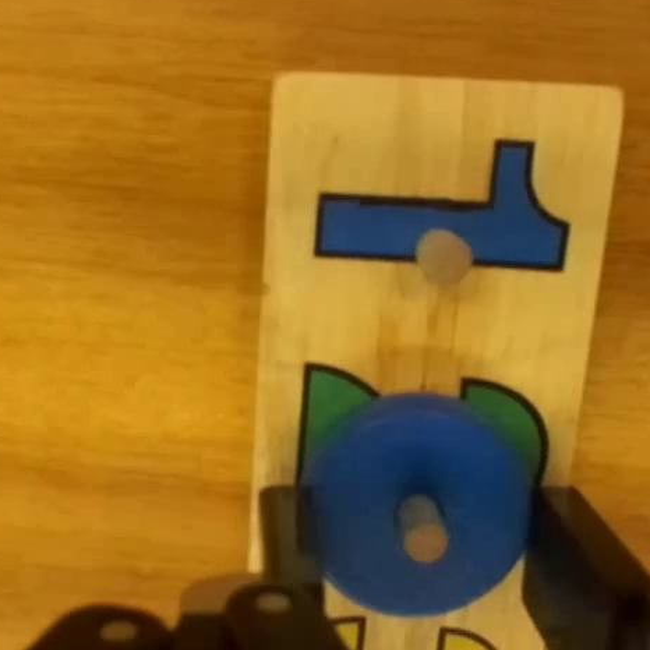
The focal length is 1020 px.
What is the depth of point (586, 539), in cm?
14.8
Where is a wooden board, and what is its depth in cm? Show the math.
Position in the image: (381, 135)
Opposite edges: (264, 279), (595, 296)
Size in pixels = sqrt((595 - 264)^2 + (296 - 279)^2) = 331 px
Physical size: about 5.6 cm
Distance = focal length * physical size / size in pixels = 1020 * 5.6 / 331 = 17.3 cm
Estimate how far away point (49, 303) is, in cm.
18.5
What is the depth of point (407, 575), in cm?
17.5
